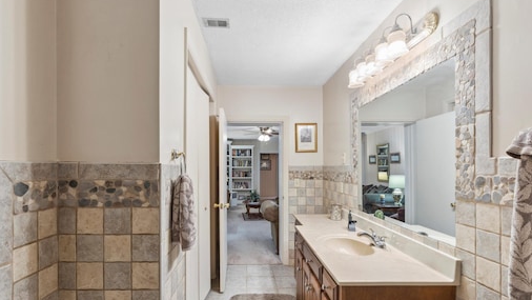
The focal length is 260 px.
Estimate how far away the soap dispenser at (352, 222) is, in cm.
233.0
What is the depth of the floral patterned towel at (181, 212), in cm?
117.1
